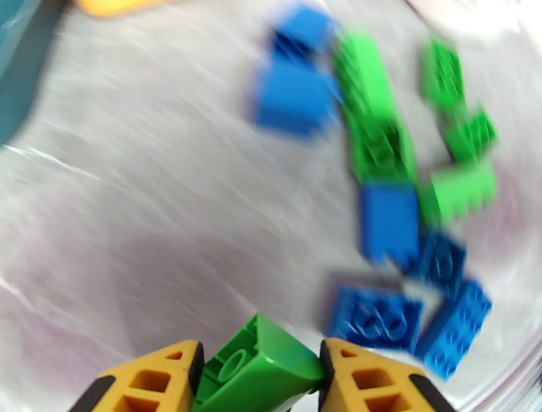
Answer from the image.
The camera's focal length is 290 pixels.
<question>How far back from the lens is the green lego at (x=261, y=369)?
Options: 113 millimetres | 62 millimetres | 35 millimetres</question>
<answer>62 millimetres</answer>
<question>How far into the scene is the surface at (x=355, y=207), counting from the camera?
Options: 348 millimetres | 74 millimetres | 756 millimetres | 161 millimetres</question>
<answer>161 millimetres</answer>
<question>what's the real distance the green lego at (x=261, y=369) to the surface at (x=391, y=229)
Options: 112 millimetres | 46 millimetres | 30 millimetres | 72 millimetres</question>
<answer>112 millimetres</answer>
